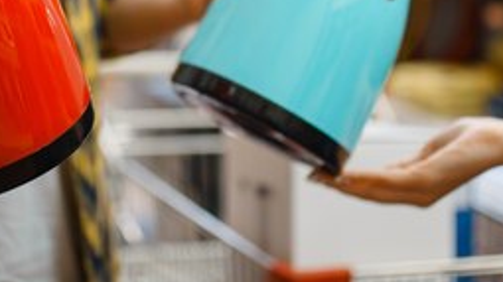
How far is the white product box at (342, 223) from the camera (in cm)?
149.5
